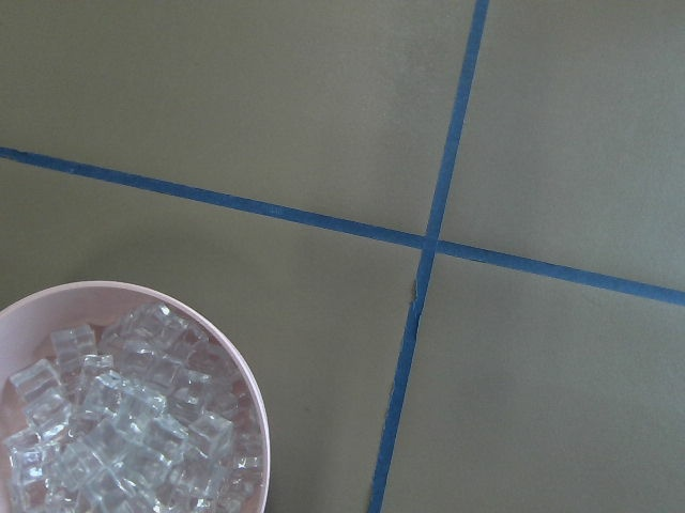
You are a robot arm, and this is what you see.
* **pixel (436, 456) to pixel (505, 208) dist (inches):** 7.5
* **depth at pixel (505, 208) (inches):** 14.8
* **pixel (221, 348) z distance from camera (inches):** 12.9
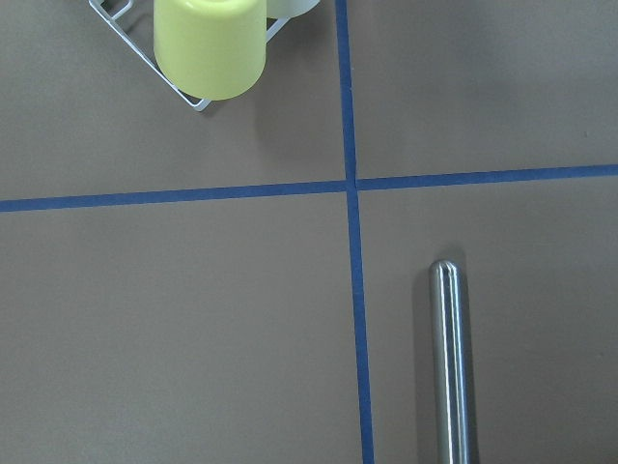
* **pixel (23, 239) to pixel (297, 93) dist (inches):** 10.6
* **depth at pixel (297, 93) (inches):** 15.3
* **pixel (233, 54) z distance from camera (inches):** 10.5
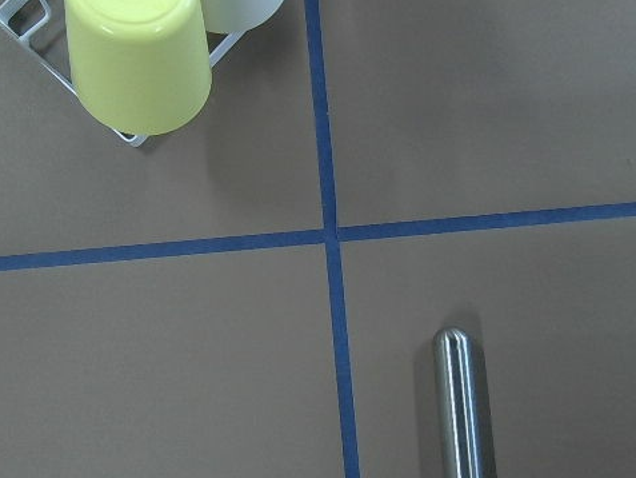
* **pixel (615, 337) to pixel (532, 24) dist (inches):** 8.6
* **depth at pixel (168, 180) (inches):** 16.8
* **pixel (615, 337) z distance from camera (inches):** 16.2
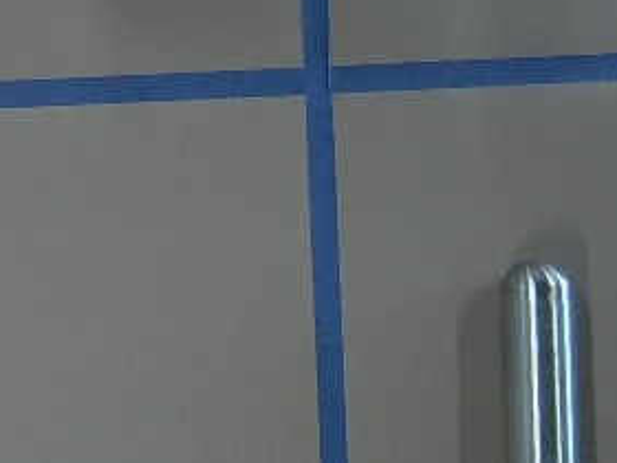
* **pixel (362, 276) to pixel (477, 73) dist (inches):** 3.3
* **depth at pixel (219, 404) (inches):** 14.4
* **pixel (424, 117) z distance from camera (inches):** 14.8
